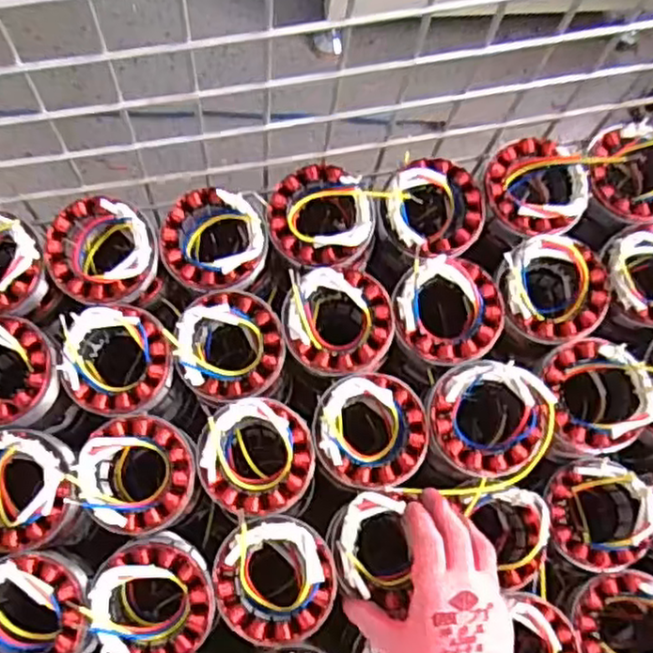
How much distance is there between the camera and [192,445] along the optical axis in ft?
1.63

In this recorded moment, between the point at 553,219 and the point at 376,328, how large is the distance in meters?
0.18

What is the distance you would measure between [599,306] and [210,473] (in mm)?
335

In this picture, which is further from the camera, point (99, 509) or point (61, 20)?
point (61, 20)

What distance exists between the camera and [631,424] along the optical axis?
21.02 inches

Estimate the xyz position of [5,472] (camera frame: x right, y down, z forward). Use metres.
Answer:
(-0.248, 0.112, 0.501)

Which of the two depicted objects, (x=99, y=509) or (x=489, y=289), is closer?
(x=99, y=509)

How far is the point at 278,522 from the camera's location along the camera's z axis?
1.587 ft

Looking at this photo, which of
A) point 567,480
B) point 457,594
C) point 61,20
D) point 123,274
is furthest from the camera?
point 61,20

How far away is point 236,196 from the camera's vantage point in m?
0.54

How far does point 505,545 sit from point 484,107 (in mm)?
796

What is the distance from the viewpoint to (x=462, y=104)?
1.15 meters

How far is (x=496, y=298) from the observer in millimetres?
554

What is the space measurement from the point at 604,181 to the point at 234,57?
2.347 ft

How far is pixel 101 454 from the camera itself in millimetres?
487

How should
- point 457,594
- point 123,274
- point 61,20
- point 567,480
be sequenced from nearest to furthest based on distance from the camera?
point 457,594, point 123,274, point 567,480, point 61,20

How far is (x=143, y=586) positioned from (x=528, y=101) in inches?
37.91

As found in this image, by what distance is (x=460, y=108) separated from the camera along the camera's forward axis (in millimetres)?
1156

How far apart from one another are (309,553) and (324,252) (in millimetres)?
234

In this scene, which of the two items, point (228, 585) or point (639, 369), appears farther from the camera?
point (639, 369)

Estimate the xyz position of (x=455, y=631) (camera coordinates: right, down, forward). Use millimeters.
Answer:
(79, 190, 427)

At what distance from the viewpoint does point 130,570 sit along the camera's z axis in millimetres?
456

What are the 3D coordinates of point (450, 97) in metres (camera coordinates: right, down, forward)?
(0.201, -0.376, 1.151)
